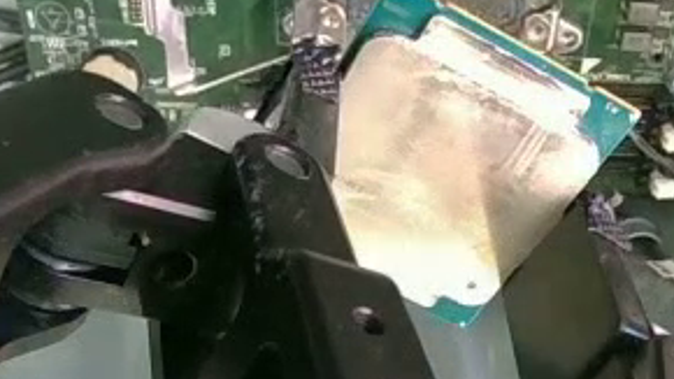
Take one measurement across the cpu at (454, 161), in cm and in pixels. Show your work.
Real span: about 4.1 cm
Opposite edges: (338, 90), (555, 224)
Apparent span = sqrt((555 - 338)^2 + (224 - 90)^2) = 255 px
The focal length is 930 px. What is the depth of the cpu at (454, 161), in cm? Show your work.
Depth = focal length * real span / apparent span = 930 * 4.1 / 255 = 15.0 cm
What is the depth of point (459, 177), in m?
0.143
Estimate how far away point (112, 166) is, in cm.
9.7
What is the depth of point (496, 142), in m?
0.139
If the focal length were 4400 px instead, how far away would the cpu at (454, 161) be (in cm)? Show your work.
Depth = focal length * real span / apparent span = 4400 * 4.1 / 255 = 70.7 cm
